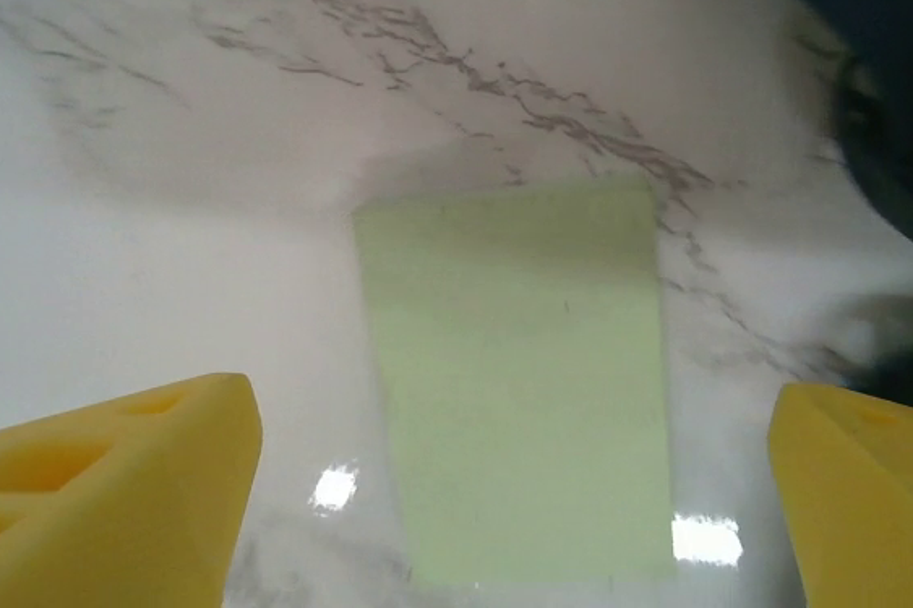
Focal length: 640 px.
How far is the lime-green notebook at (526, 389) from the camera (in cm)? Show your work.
Real size ≈ 5.3 cm
Opposite edges: (384, 402), (664, 377)
Size in the image = sqrt((664 - 384)^2 + (402 - 377)^2) = 281 px
Depth = focal length * real size / size in the image = 640 * 5.3 / 281 = 12.1 cm
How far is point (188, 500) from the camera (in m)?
0.08
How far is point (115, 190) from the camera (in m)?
0.12
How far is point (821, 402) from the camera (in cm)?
8.2
